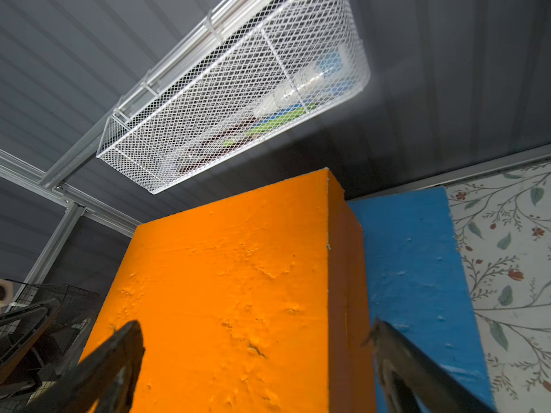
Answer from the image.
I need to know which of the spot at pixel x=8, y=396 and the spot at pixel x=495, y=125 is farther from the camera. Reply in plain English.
Of the spot at pixel x=8, y=396 and the spot at pixel x=495, y=125, the more distant from the viewpoint is the spot at pixel x=495, y=125.
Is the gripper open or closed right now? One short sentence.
The gripper is open.
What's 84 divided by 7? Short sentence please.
84 divided by 7 is 12.
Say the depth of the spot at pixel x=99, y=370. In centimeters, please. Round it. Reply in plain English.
From where the picture was taken, the spot at pixel x=99, y=370 is about 7 cm away.
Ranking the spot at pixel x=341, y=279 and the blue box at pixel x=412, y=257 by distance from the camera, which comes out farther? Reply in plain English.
Of the pair the spot at pixel x=341, y=279 and the blue box at pixel x=412, y=257, the one farther out is the blue box at pixel x=412, y=257.
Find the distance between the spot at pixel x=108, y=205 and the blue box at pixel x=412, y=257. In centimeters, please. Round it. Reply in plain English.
The Euclidean distance from the spot at pixel x=108, y=205 to the blue box at pixel x=412, y=257 measures 82 cm.
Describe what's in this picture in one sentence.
A big orange block sits beside a blue one between dark gripper fingers, with a white wire basket on a grey ribbed wall and a floral-patterned surface at the right.
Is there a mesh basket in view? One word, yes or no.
Yes
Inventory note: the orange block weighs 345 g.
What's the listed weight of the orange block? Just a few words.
345 g
